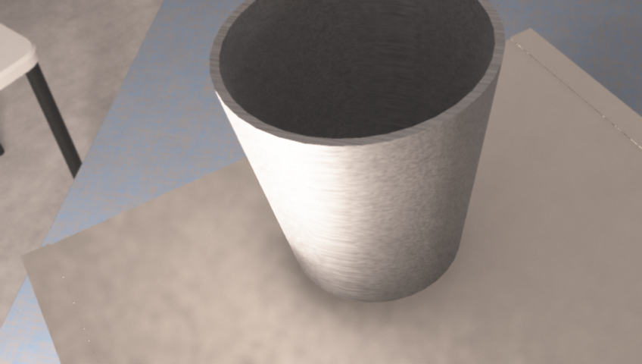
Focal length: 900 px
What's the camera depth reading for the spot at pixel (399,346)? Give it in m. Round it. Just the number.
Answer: 0.30
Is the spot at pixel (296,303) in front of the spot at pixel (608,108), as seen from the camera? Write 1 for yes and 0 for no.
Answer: 1
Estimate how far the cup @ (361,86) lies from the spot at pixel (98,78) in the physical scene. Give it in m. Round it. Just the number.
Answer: 1.98
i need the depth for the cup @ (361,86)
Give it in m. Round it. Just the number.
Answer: 0.33
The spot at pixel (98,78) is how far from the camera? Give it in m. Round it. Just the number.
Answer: 2.21
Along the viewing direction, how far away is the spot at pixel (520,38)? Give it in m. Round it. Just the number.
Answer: 0.41
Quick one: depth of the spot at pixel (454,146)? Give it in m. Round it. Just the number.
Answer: 0.26
